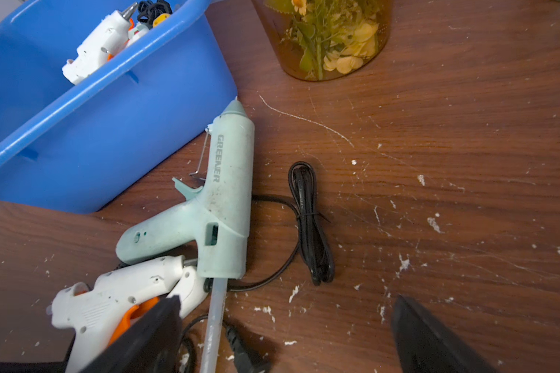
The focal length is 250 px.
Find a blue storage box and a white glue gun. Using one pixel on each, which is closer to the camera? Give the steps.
Blue storage box: at (44, 142), depth: about 22.2 cm
White glue gun: at (105, 42), depth: about 31.2 cm
Comparison: 22.2 < 31.2
Closer: blue storage box
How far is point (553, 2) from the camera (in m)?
0.245
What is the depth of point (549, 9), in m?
0.243
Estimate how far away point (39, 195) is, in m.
0.260
